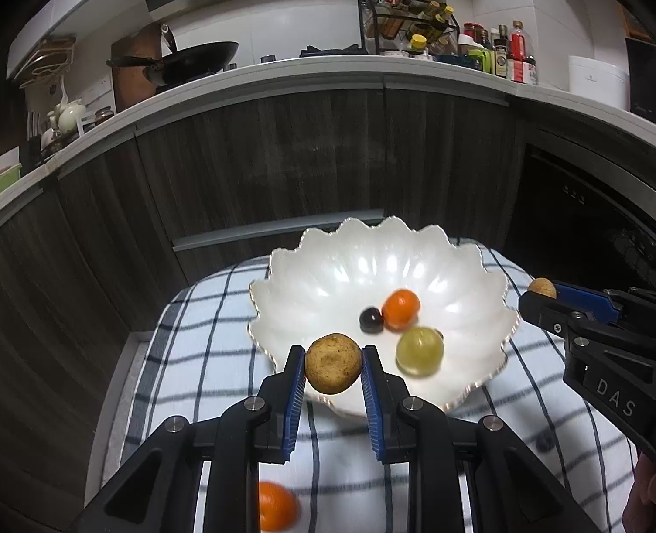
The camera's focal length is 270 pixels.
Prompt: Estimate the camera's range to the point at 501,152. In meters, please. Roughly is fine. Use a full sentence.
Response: From the viewpoint of this photo, the point at 501,152 is 0.57 m away.

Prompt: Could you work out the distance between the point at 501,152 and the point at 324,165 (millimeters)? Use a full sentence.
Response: The actual distance between the point at 501,152 and the point at 324,165 is close to 488 mm.

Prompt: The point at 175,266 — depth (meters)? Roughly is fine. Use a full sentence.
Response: Seen from the camera, the point at 175,266 lies at a depth of 0.69 m.

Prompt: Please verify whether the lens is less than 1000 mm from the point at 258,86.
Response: Yes

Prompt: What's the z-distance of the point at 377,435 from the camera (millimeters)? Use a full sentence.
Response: In this image, the depth of the point at 377,435 is roughly 67 mm.

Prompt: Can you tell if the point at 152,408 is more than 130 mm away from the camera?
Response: Yes

